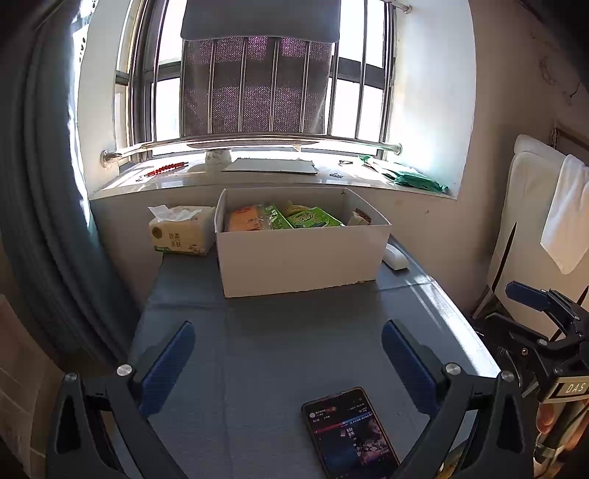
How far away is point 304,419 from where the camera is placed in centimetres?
20.3

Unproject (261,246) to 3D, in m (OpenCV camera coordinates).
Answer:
(-0.041, -0.012, 0.321)

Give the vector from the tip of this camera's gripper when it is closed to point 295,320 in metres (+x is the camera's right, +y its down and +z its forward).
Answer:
(0.009, 0.063, 0.202)

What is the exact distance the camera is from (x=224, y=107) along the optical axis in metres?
0.76

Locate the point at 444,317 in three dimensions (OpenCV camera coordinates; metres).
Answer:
(0.286, 0.116, 0.338)

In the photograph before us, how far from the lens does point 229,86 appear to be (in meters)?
0.71

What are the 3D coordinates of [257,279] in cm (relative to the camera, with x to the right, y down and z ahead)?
(-5.2, 3.8, 35.3)

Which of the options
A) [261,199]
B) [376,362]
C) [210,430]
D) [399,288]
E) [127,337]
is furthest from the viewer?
[127,337]

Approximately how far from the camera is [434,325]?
1.060 ft

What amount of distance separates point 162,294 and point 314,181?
44.5 centimetres

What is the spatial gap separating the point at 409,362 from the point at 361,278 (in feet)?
1.10

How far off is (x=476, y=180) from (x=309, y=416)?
0.90m

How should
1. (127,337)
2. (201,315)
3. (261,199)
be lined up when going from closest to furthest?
(201,315), (261,199), (127,337)

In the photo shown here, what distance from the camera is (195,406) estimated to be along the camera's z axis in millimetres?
202

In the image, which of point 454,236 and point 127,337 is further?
point 454,236

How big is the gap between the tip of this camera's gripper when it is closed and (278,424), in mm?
166

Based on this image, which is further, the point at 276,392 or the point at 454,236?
the point at 454,236

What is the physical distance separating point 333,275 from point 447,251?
0.68 m

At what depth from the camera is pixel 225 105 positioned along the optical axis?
75.3 cm

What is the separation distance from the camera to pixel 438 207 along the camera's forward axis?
25.03 inches

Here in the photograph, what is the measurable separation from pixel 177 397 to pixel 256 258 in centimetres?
22.4

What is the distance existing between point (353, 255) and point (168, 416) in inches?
14.18

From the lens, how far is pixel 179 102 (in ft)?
2.26

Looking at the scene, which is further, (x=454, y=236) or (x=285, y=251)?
(x=454, y=236)

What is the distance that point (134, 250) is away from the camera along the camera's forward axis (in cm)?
54.4

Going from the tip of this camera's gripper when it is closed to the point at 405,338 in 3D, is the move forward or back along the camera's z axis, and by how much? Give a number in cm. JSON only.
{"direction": "back", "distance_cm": 4.1}

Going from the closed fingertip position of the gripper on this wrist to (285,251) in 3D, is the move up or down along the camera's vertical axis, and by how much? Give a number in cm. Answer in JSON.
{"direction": "up", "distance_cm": 4.0}
